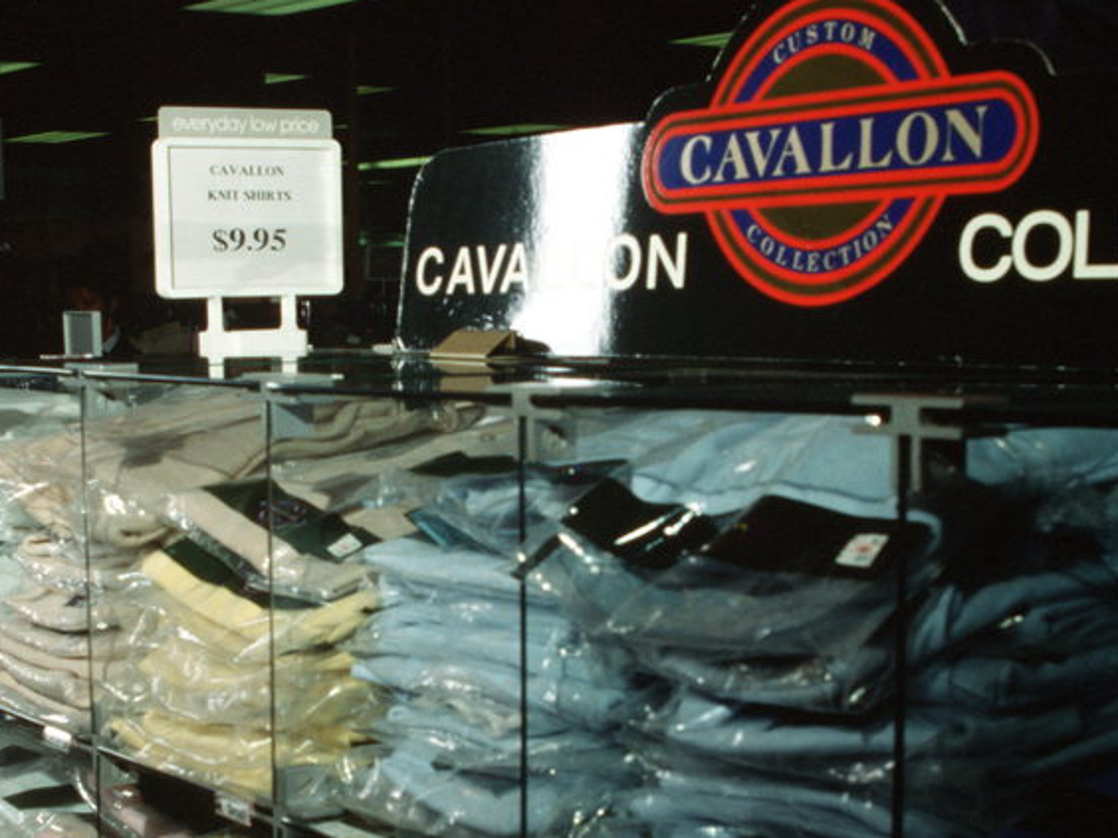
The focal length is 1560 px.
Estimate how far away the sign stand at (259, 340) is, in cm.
238.3
